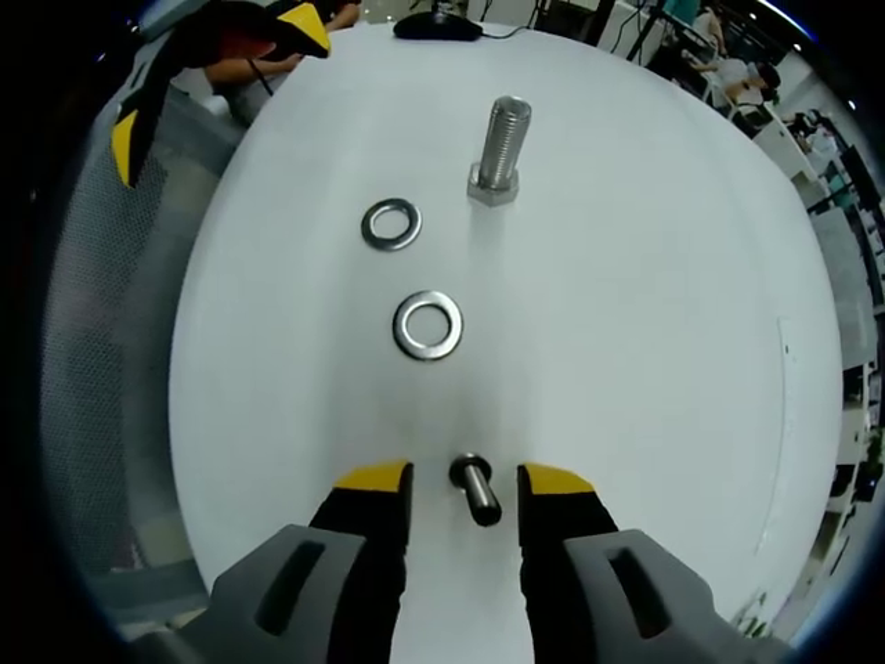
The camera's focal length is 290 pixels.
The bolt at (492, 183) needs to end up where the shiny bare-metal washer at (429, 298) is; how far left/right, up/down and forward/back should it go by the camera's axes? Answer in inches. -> left by 1.4 inches, down by 2.7 inches, back by 0.0 inches
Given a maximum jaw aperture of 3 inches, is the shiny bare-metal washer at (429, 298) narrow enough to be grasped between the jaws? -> yes
